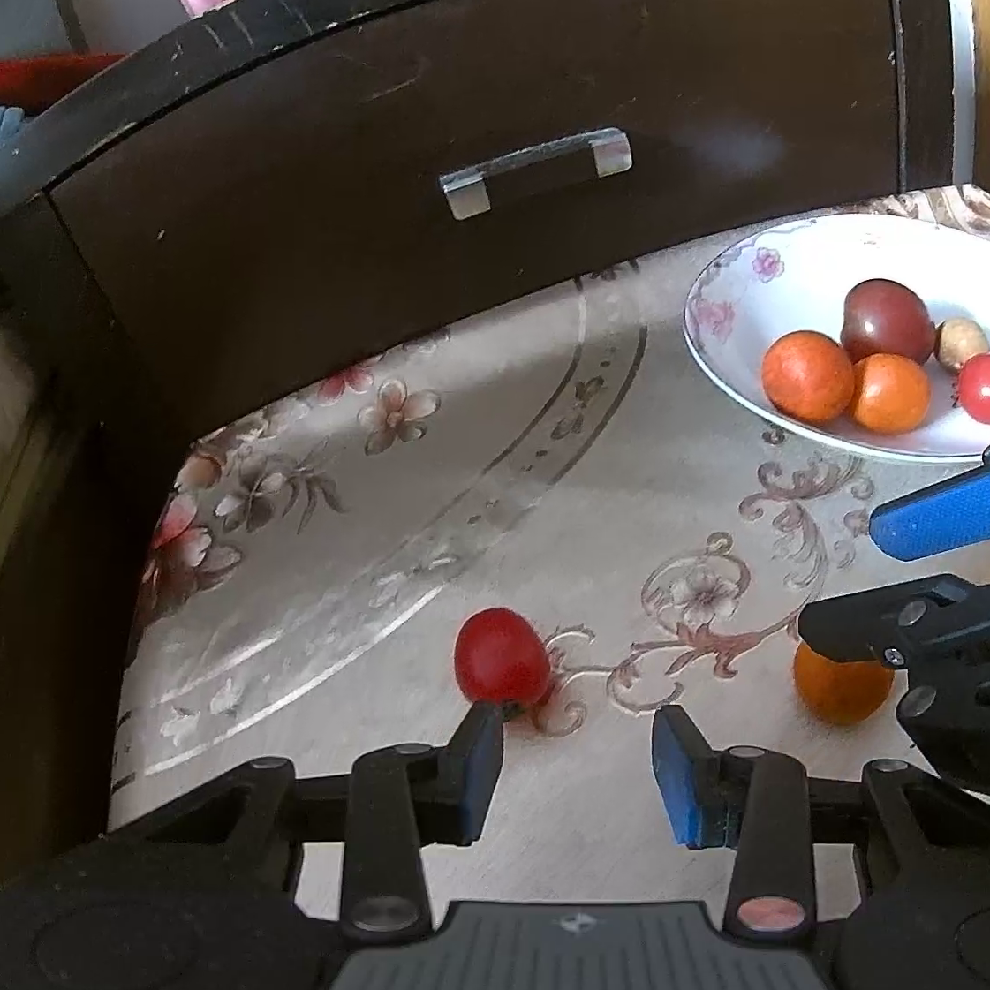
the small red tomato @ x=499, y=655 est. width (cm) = 3
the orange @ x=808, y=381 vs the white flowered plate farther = white flowered plate
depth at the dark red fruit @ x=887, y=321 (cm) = 23
